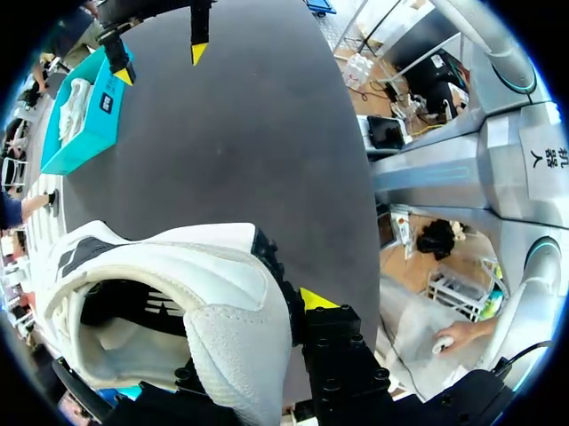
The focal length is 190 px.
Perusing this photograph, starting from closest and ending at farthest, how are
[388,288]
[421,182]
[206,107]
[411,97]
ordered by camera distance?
[206,107] < [421,182] < [388,288] < [411,97]

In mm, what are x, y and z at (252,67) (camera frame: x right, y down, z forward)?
(-77, -385, 367)

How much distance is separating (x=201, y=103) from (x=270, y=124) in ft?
0.593

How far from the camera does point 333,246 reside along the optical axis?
0.427 metres

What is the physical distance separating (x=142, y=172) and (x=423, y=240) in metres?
1.854

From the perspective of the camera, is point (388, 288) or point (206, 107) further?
point (388, 288)

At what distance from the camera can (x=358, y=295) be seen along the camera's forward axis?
450mm

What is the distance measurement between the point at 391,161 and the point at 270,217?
65.3 centimetres

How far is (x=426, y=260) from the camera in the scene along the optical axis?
1390 mm

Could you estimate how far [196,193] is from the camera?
1.227 ft

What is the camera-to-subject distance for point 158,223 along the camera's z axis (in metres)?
0.364

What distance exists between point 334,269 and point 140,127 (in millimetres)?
614

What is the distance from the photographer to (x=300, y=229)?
16.23 inches

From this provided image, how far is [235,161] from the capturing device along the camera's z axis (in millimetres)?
382

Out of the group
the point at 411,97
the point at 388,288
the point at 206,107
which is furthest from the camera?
the point at 411,97

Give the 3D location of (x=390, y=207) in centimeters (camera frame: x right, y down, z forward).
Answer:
(57.3, -5.4, 88.3)

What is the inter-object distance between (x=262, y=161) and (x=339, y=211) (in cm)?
20.7

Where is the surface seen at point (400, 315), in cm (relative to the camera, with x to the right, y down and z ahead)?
(47.9, 40.1, 57.9)

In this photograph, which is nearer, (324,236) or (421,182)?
(324,236)

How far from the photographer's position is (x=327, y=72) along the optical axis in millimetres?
394

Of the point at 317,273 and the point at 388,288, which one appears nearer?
the point at 317,273

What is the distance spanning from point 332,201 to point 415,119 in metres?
1.712

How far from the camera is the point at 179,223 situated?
372 millimetres
